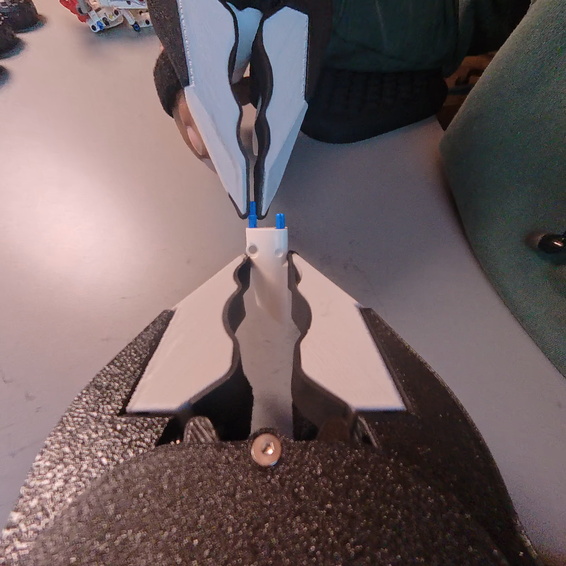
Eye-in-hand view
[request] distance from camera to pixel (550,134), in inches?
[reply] 6.7
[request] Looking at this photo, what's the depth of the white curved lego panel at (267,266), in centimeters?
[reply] 14.4
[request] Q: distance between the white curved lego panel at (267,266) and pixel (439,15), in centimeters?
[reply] 29.6
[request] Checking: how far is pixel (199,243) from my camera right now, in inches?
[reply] 7.7
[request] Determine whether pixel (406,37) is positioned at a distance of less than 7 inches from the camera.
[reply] No
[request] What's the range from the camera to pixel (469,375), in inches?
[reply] 6.7
